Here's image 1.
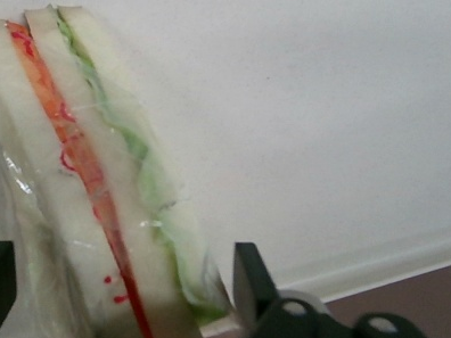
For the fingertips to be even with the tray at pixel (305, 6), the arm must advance 8.6 centimeters.
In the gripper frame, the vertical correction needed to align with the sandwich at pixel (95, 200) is 2.8 centimeters up.
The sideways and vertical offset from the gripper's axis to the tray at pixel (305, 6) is 8.9 centimeters right and 9.7 centimeters up.
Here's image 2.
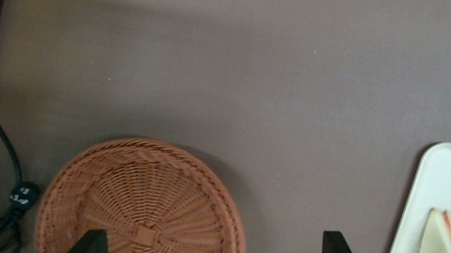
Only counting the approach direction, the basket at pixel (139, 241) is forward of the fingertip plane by 34.5 centimeters.
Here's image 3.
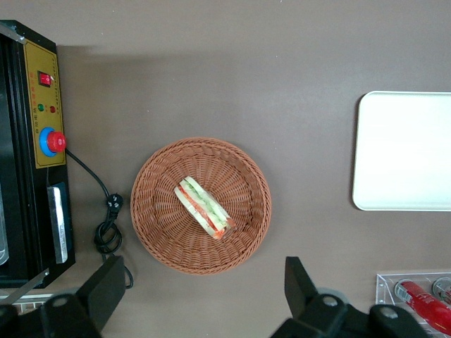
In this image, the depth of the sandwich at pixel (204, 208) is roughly 53.0 centimeters.
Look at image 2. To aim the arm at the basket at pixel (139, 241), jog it 14.1 centimeters left and 18.8 centimeters down.
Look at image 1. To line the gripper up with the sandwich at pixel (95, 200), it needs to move 0.9 centimeters left.
